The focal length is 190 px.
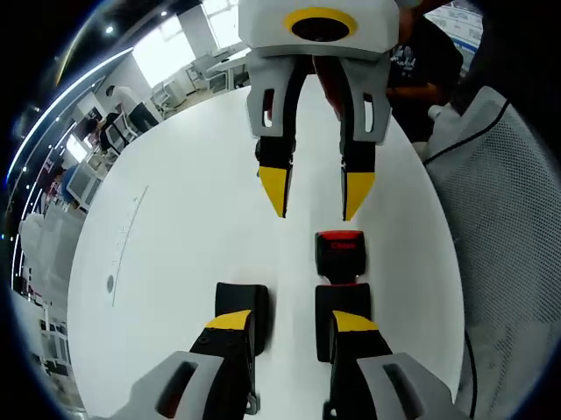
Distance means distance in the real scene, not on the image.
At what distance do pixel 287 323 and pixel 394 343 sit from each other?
115mm

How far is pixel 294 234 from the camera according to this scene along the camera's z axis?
0.705 feet

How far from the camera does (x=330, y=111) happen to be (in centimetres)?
32.6

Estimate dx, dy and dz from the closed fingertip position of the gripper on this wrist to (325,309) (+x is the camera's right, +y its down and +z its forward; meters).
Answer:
(0.027, 0.015, 0.028)

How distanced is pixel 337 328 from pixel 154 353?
0.271m

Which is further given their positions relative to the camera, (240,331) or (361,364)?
(240,331)

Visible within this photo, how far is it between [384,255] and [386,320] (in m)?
0.070

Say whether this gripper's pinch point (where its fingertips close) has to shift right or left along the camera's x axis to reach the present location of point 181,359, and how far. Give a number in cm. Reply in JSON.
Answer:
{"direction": "left", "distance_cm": 4.5}

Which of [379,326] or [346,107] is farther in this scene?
[379,326]

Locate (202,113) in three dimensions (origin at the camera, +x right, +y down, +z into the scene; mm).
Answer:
(-271, -345, 464)

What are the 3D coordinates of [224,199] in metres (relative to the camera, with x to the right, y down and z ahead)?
(-0.095, -0.034, 0.261)

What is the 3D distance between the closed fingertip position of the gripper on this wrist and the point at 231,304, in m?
0.076

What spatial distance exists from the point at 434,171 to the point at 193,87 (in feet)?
14.525

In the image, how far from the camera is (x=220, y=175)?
0.950 feet

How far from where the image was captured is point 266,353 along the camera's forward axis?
157mm

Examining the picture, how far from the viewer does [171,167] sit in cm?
34.7

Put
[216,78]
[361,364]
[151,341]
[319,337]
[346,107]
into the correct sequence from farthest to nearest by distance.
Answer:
1. [216,78]
2. [151,341]
3. [319,337]
4. [346,107]
5. [361,364]

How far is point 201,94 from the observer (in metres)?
2.655

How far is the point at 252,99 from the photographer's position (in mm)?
105

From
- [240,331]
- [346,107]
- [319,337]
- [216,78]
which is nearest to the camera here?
[240,331]

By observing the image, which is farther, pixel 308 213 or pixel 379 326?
pixel 308 213

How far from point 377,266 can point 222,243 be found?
0.615 feet

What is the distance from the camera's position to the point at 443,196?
0.205 meters

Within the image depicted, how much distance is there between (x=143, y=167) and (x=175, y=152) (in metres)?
0.146

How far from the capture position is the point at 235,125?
0.365 metres

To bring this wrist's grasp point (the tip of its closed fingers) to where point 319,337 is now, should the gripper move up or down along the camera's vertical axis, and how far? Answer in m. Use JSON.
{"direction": "down", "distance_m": 0.039}

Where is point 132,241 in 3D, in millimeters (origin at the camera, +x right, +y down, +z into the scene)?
(-309, 37, 270)
